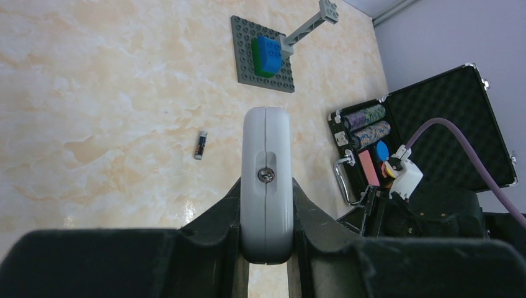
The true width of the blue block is 4 cm.
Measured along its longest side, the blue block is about 6 cm.
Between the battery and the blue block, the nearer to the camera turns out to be the battery.
